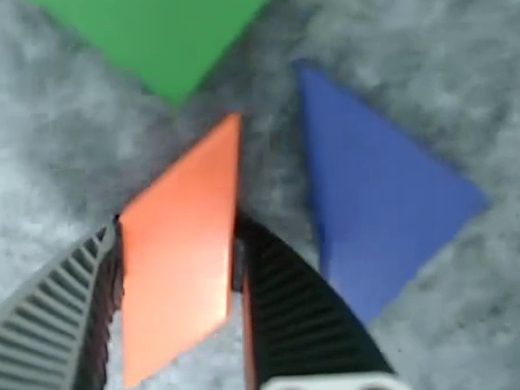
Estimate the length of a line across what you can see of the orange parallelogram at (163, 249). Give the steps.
Physical span ≈ 2.5 cm
Edge pixels: (121, 247), (232, 253)
Apparent span = √((232 - 121)² + (253 - 247)²) = 111 px
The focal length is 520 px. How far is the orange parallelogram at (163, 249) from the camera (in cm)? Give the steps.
Depth = focal length · physical span / apparent span = 520 · 2.5 / 111 = 11.7 cm
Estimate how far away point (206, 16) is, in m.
0.090
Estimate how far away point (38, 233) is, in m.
0.119
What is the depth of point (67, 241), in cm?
12.1
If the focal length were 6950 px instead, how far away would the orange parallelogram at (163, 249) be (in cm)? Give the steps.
Depth = focal length · physical span / apparent span = 6950 · 2.5 / 111 = 156.5 cm
